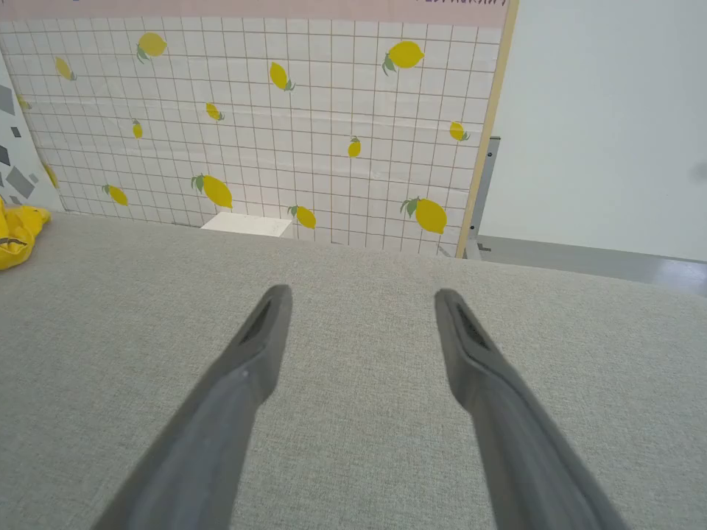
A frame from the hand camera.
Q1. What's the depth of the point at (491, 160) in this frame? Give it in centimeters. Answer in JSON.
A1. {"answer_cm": 94.0}

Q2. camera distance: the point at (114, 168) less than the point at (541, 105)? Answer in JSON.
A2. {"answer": false}

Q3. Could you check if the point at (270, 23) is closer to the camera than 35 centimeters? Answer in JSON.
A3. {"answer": false}

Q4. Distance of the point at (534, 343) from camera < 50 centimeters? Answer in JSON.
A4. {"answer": true}

